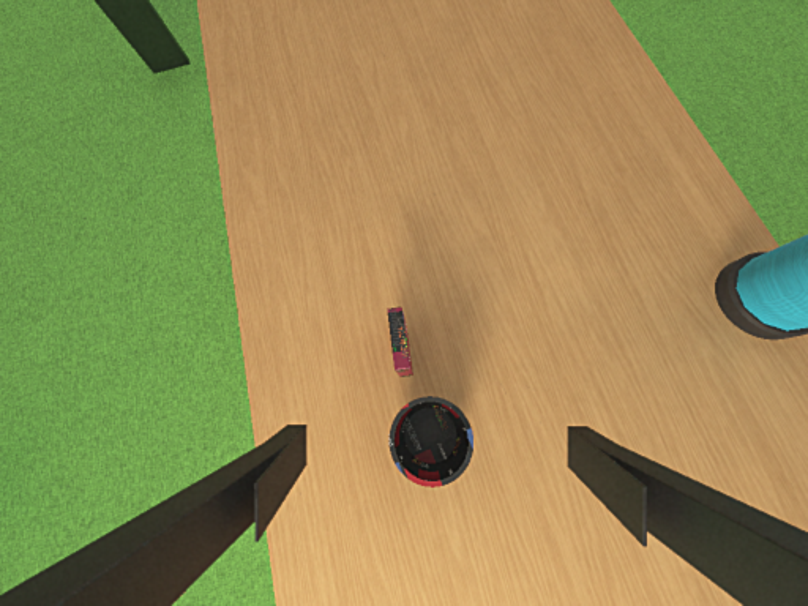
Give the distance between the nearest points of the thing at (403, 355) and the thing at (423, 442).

~2.5 cm

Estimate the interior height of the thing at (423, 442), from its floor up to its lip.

~5.8 cm

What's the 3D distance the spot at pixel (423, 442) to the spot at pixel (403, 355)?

~9.9 cm

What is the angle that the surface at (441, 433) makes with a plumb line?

~90°

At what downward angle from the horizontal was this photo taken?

~72°

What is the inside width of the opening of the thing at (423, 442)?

~6.0 cm

